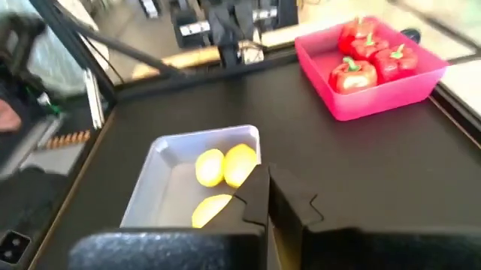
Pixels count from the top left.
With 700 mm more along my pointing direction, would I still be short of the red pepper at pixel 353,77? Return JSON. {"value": false}
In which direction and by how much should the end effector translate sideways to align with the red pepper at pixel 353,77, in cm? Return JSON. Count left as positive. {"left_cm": -17.5}
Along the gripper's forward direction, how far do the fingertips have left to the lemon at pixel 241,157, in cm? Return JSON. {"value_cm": 24.1}
